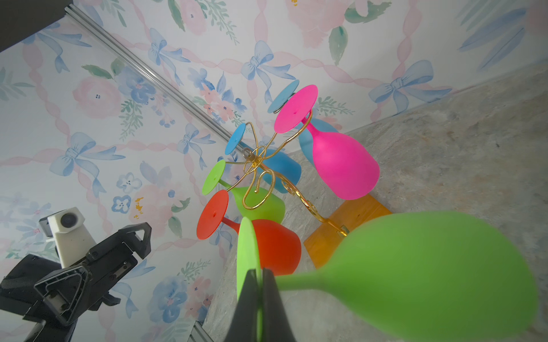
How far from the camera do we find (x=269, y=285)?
0.078 m

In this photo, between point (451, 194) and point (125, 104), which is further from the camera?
point (125, 104)

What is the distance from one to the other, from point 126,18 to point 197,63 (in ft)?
0.858

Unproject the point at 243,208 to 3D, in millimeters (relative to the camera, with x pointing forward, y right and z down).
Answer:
(396, -33, 72)

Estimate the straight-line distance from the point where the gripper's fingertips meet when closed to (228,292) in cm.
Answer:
72.6

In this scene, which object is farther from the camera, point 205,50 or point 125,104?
point 125,104

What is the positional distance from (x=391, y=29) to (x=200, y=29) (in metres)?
0.523

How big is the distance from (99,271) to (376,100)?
0.745 m

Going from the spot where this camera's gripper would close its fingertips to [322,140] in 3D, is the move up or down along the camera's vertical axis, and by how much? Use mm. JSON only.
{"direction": "up", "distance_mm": 92}

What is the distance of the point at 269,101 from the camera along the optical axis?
0.722 m

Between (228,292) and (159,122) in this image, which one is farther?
(159,122)

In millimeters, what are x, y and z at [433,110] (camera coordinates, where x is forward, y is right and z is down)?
(477, 435, -143)

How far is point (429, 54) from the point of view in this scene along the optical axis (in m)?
0.439

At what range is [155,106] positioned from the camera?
2.674ft

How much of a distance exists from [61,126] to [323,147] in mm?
802

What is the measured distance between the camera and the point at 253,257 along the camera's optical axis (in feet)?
0.312

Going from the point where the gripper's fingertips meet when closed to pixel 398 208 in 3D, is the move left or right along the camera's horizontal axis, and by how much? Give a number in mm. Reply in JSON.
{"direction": "right", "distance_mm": 308}

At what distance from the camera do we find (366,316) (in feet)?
0.381

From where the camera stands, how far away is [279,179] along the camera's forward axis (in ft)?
1.367

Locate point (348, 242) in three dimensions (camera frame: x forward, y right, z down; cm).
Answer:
(13.4, 6.3, 4.7)

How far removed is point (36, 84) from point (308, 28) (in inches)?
32.71

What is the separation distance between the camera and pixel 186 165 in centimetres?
84.7

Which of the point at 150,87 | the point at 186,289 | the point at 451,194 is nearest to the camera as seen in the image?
the point at 451,194

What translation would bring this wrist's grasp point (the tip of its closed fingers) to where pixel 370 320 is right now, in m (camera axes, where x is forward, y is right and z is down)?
(0.022, 0.069, 0.035)

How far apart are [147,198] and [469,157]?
913 mm

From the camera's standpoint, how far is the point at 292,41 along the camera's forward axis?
528 mm

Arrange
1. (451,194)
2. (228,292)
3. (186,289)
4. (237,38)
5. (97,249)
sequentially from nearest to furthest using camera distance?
(97,249), (451,194), (237,38), (228,292), (186,289)
